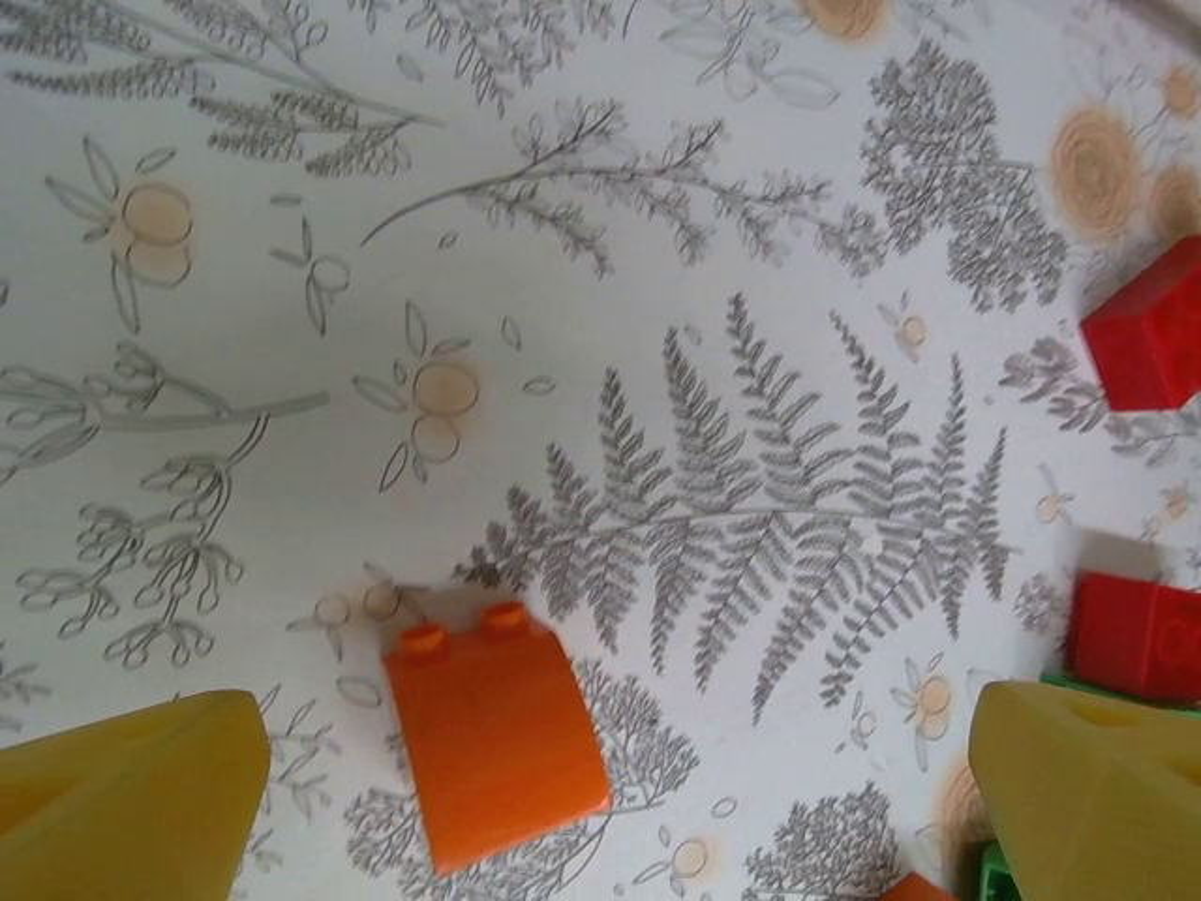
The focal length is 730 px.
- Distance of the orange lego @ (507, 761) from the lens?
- 123 millimetres
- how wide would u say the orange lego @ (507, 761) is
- 30 millimetres
